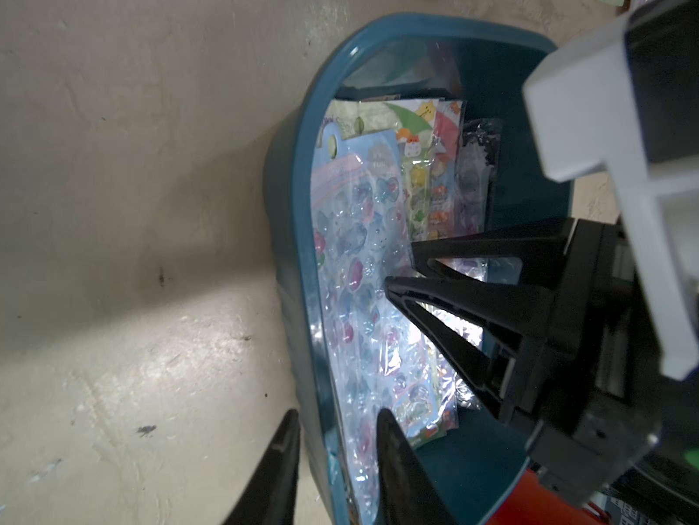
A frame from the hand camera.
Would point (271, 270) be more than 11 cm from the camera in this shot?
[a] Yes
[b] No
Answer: a
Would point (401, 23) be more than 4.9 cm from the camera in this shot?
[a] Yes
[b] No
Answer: a
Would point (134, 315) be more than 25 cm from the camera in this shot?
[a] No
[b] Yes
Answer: a
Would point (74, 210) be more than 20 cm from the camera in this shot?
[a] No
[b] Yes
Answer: a
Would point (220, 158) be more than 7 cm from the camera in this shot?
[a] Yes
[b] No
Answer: a
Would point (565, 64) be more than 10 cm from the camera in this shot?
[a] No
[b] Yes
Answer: a
